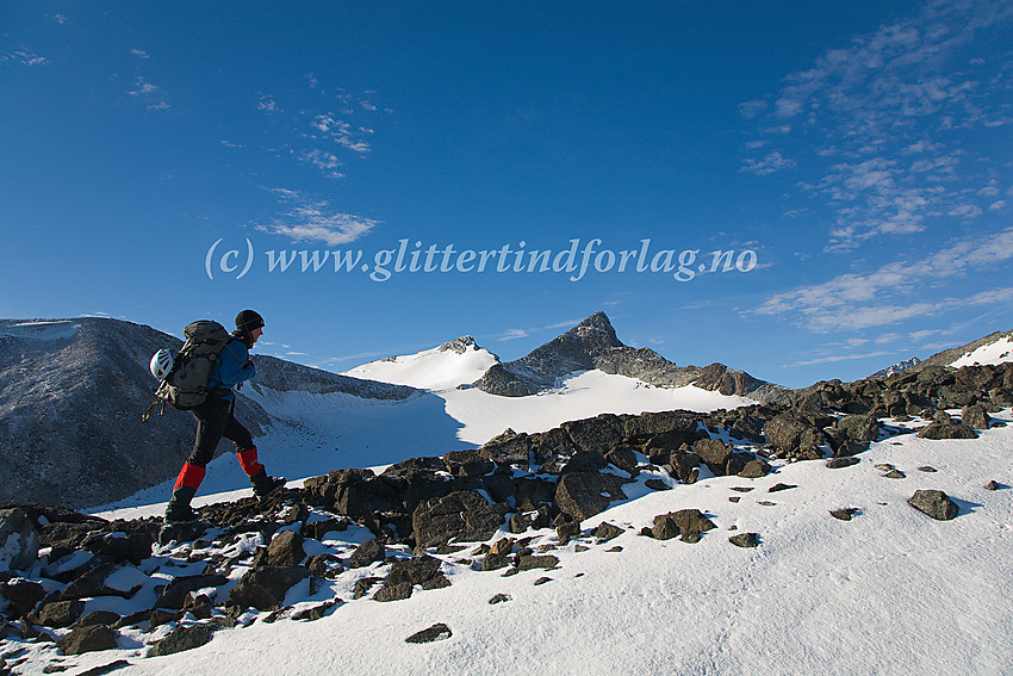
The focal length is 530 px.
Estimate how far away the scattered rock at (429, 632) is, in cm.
359.0
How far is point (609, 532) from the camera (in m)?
5.289
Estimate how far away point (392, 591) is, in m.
4.502
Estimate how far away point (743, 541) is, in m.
4.555
